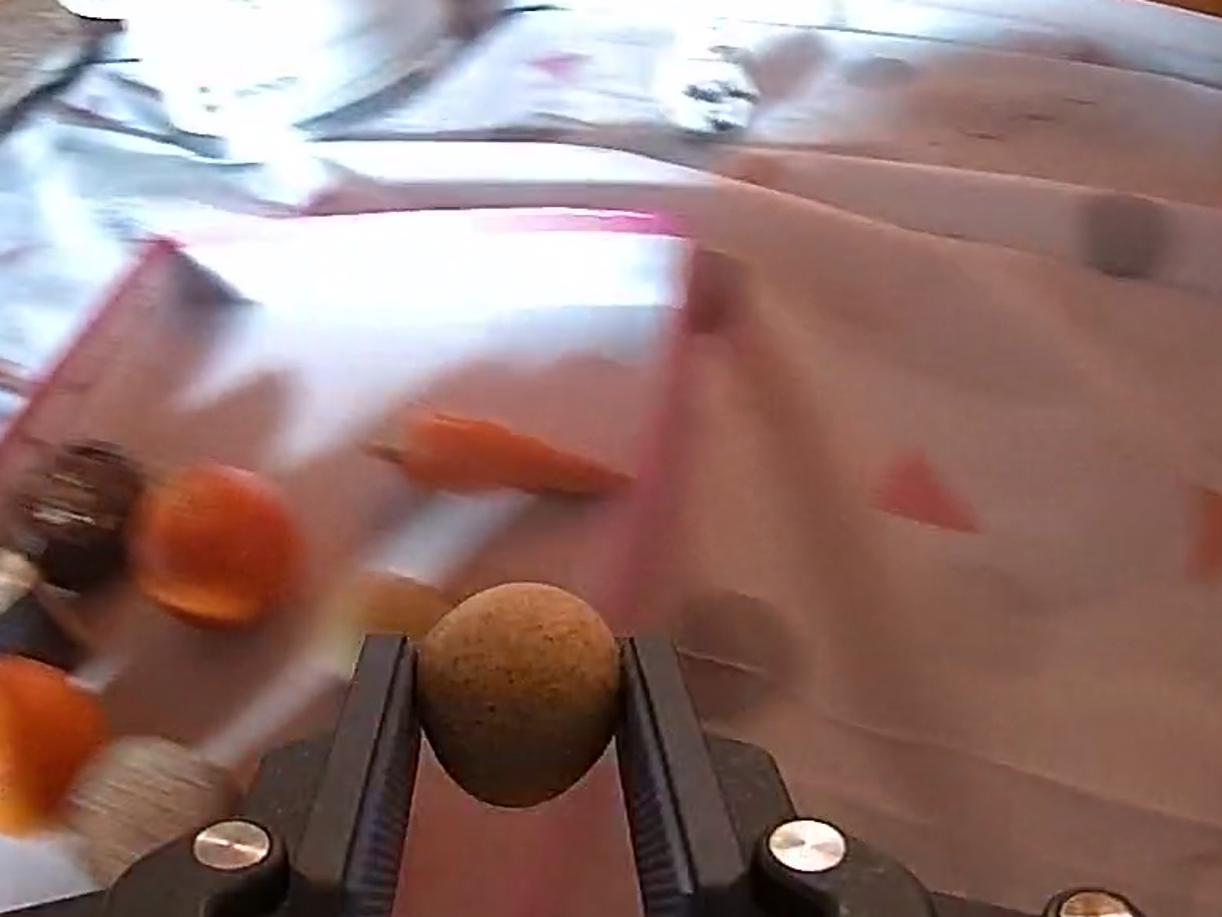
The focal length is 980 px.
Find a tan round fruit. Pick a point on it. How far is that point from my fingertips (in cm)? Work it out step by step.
Where the fingertips would meet: pixel (521, 668), depth ≈ 12.9 cm
Tan round fruit: pixel (522, 677), depth ≈ 10.9 cm
Forward = object depth - fingertip depth = 10.9 - 12.9 = -2.0 cm
Right of the fingertips ≈ 0.0 cm
Down from the fingertips ≈ -0.5 cm
Distance = √(forward² + right² + down²) = √((-2.0)² + 0.0² + (-0.5)²) = 2.1 cm
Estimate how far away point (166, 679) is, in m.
0.222
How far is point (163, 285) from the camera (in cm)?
31.1
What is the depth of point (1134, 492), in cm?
20.5
